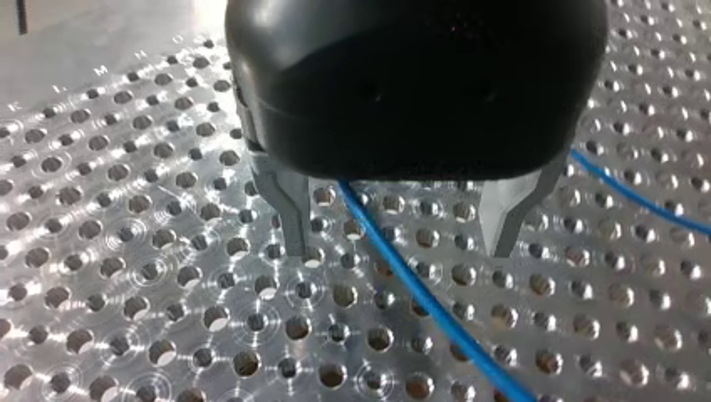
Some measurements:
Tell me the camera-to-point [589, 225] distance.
20.3 centimeters
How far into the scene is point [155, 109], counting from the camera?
23.2 centimeters
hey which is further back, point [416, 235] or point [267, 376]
point [416, 235]
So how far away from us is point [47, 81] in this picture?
23.9 centimeters
